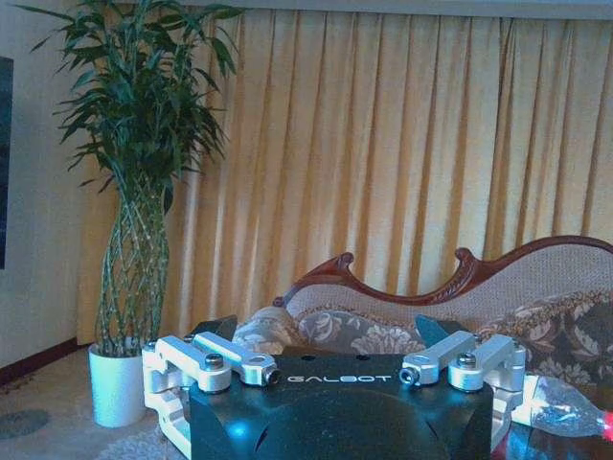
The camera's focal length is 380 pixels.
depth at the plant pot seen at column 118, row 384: 1.73 m
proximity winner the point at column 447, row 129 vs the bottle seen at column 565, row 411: the bottle seen at column 565, row 411
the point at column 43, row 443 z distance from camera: 1.61 m
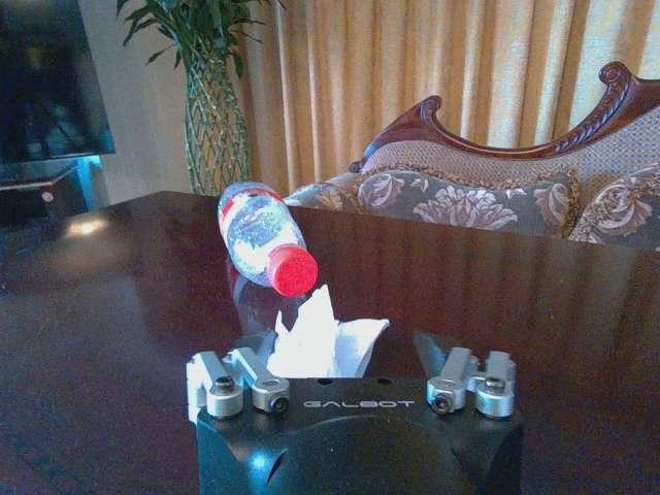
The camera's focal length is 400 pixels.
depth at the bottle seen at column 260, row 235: 0.30 m
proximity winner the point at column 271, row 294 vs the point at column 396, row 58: the point at column 271, row 294
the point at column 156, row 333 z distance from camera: 0.27 m
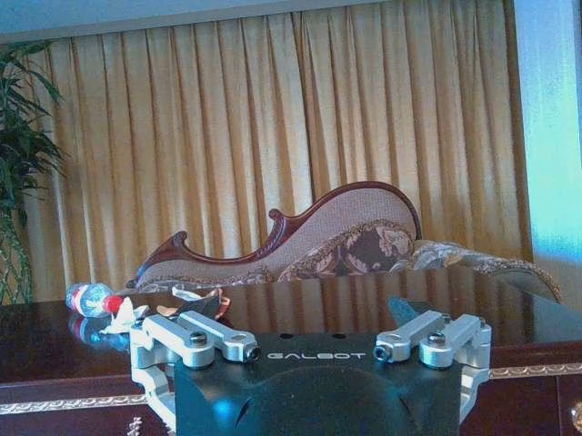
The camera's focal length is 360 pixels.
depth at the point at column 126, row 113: 2.57 m
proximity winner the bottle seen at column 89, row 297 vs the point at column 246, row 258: the bottle seen at column 89, row 297
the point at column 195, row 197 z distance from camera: 2.58 m
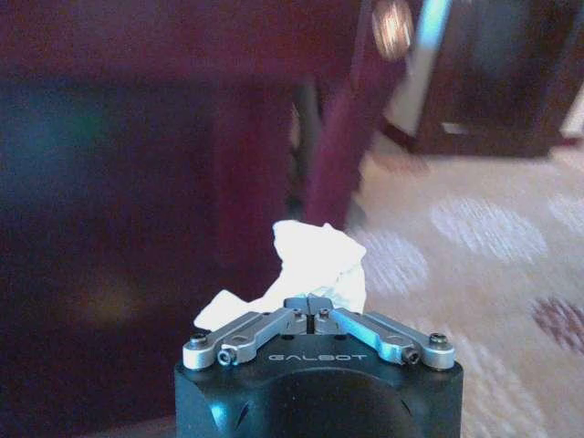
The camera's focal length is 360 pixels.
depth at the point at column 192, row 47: 0.32 m
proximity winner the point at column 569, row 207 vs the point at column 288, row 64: the point at column 288, row 64
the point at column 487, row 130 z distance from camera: 1.94 m
